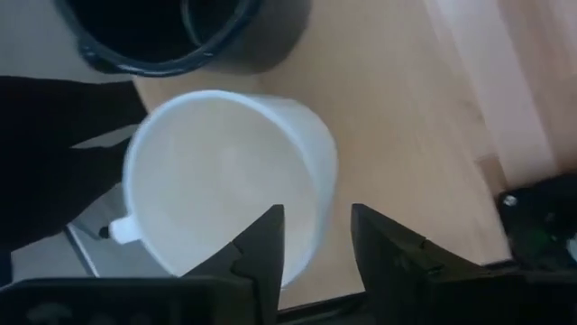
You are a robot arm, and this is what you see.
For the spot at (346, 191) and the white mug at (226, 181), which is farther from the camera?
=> spot at (346, 191)
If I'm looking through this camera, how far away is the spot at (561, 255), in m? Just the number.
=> 0.273
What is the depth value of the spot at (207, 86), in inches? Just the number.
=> 8.3
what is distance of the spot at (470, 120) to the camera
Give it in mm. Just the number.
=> 298
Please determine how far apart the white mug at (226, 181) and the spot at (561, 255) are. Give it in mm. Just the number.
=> 325
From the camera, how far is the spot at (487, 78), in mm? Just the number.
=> 287
